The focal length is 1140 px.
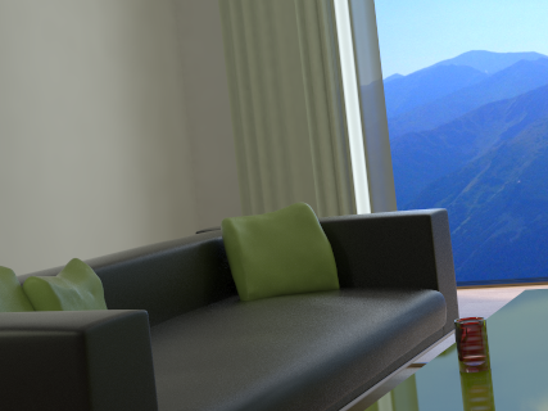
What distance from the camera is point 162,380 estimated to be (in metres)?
2.90

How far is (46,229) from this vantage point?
5.86 metres

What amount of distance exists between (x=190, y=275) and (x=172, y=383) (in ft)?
4.19

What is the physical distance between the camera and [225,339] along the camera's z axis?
3435 mm

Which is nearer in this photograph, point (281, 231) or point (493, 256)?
point (281, 231)

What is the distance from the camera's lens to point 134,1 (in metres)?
6.81

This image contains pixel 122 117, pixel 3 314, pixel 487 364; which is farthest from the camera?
pixel 122 117

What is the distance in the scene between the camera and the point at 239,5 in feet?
22.8

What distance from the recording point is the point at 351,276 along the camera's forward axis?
442 centimetres

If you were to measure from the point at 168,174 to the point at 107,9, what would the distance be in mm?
1104

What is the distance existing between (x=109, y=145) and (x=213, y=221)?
1.09 m

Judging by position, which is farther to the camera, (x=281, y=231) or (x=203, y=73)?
(x=203, y=73)

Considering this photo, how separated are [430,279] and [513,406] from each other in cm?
197

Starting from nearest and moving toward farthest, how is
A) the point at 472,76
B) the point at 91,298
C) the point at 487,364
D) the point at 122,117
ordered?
the point at 487,364 < the point at 91,298 < the point at 122,117 < the point at 472,76

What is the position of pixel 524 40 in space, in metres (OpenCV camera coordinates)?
(2.74, -1.80, 12.35)

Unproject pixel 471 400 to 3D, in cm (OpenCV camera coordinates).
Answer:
(42, 41, 242)

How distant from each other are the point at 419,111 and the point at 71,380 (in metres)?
10.6

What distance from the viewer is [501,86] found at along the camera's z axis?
1243 cm

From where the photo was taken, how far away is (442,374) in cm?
271

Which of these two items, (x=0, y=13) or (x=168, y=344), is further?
(x=0, y=13)

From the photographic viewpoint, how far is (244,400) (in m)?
2.74

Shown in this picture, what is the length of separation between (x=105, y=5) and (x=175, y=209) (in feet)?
4.41

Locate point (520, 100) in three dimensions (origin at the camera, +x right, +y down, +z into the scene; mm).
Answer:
(2700, -1147, 12400)
